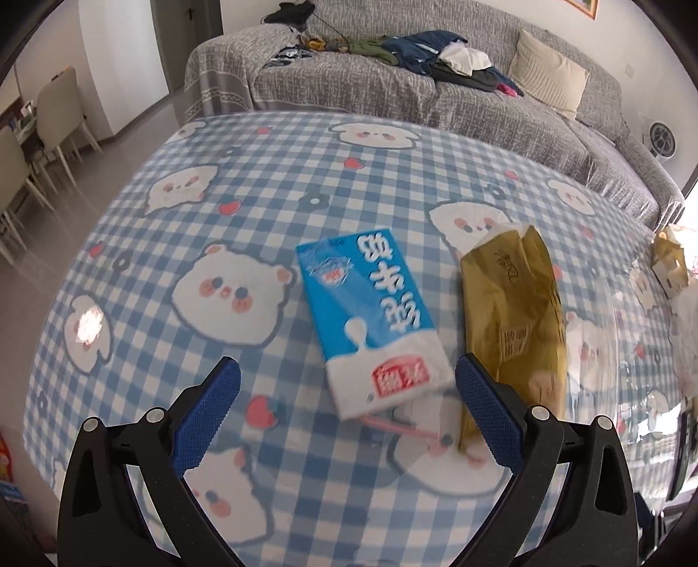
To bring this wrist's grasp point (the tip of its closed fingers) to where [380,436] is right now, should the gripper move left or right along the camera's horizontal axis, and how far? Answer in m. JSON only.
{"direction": "right", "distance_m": 0.021}

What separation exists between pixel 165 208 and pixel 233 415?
0.24 metres

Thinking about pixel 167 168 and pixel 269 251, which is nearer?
pixel 269 251

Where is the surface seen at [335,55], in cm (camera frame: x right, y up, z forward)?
(-4.6, 92.1, 77.5)

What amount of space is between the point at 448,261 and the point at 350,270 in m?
0.10

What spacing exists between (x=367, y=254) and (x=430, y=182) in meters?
0.17

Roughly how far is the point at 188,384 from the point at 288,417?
76mm

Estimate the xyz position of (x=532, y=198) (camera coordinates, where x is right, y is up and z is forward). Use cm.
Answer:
(24.7, 11.7, 28.0)

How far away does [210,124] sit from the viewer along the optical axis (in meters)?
0.35

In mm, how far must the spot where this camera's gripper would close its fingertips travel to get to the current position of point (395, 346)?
27

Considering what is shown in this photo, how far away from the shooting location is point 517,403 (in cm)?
6.9

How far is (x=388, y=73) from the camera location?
0.65m

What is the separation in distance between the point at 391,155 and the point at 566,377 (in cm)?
29.2

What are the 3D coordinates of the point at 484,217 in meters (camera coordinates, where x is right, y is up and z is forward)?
(0.146, 0.073, 0.251)

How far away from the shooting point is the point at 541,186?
29.9 centimetres

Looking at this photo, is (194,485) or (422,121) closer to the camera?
(194,485)

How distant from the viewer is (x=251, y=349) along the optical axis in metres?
0.17

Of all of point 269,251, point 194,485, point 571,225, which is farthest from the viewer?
point 571,225

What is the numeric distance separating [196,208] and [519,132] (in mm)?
957

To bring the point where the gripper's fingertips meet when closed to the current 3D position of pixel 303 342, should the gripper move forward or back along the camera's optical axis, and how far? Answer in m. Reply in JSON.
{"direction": "forward", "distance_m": 0.048}

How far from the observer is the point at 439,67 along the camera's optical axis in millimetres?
680

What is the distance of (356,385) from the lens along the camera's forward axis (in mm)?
127

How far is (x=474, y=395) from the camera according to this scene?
0.09 m

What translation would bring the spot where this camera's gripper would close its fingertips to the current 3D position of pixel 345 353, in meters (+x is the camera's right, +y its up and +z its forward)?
(0.000, 0.000, 0.005)

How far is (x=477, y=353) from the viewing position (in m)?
0.17

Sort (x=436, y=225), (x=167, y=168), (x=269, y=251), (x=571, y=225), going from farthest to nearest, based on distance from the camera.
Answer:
(x=167, y=168), (x=571, y=225), (x=436, y=225), (x=269, y=251)

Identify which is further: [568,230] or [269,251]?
[568,230]
